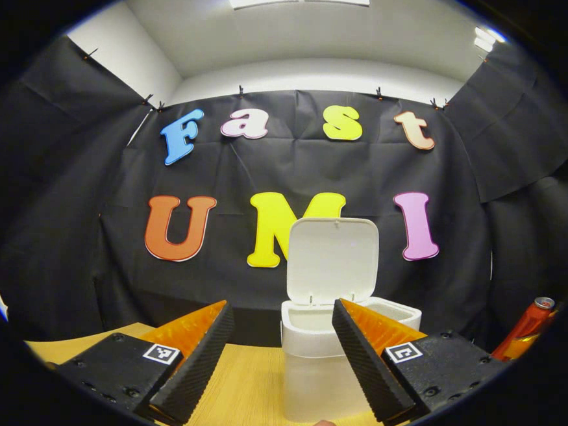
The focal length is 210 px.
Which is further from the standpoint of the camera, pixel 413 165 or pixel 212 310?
pixel 413 165

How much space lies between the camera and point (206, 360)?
7.6cm

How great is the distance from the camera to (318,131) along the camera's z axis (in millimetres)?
850

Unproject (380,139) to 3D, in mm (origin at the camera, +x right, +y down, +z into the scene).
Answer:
(446, -391, 832)

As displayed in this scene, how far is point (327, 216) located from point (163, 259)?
62.1cm

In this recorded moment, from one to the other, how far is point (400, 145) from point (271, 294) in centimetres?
89.7

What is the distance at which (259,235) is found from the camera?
0.707m

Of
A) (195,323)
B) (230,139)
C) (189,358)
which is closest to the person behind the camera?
(189,358)

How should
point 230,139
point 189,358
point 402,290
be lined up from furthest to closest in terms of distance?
point 230,139, point 402,290, point 189,358

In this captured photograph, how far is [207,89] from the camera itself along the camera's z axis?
1.329 m

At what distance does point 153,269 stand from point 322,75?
1777 millimetres

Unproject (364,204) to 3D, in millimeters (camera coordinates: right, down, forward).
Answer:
(301, -35, 733)

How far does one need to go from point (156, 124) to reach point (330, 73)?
1360 millimetres

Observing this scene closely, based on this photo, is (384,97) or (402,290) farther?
(384,97)

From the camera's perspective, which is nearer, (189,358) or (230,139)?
(189,358)

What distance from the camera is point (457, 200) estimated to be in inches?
27.10

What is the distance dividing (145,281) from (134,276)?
0.054 m

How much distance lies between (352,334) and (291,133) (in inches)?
35.59

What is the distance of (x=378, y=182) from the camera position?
0.763 metres

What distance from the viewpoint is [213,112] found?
2.976 ft

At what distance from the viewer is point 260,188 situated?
767mm

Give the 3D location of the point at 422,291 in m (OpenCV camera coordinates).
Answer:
(0.511, 0.327, 0.590)

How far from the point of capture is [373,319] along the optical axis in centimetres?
10.5
